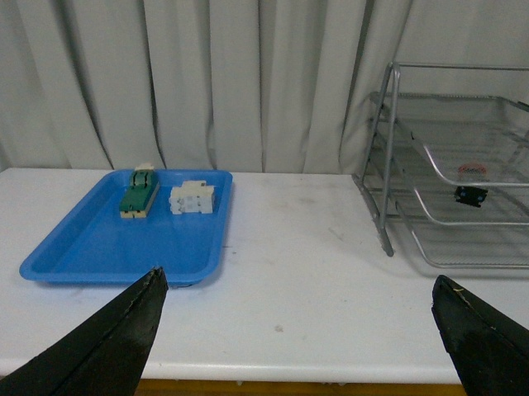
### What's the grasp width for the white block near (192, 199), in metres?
0.078 m

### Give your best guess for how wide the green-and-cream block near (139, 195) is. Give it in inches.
2.2 in

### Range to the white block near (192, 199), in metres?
0.596 m

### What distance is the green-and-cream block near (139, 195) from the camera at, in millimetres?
608 mm

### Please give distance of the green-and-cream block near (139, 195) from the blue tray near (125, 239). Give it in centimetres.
9.6 cm

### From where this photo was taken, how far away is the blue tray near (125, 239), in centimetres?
54.8 cm

